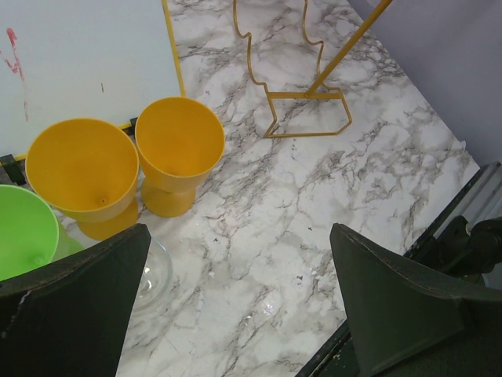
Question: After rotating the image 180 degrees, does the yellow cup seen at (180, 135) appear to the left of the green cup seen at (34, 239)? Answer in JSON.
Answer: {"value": "yes"}

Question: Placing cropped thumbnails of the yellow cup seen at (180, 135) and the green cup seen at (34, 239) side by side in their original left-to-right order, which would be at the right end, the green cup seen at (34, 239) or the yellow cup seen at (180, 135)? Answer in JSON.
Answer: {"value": "the yellow cup"}

